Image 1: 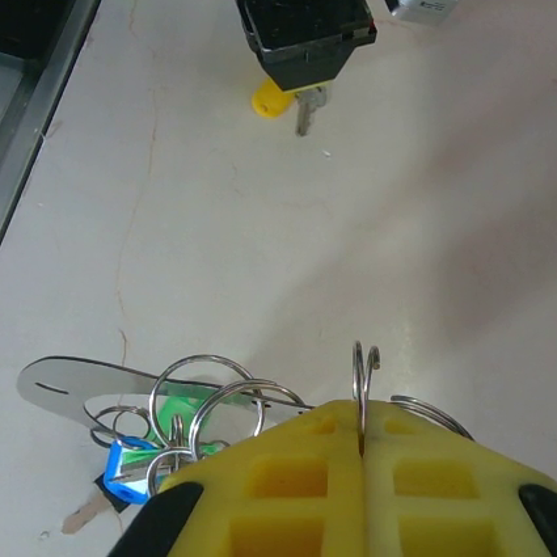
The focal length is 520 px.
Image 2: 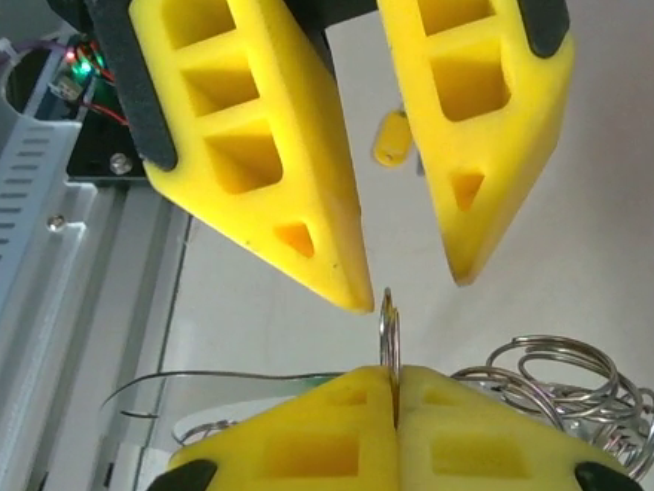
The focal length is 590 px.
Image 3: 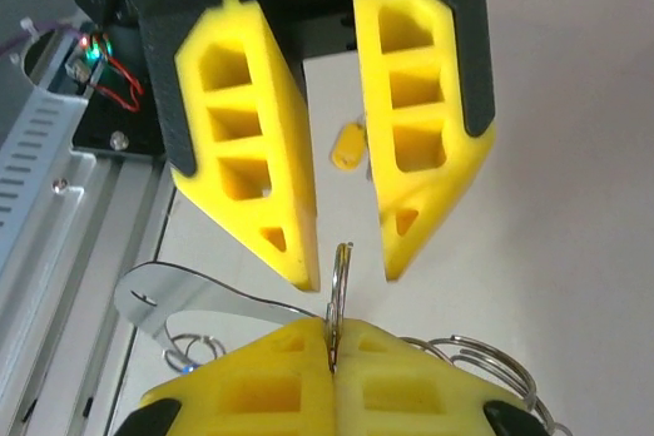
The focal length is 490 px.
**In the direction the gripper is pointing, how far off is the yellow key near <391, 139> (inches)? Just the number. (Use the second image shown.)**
11.6

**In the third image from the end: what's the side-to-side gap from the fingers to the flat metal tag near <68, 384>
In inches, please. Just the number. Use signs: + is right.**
-5.1

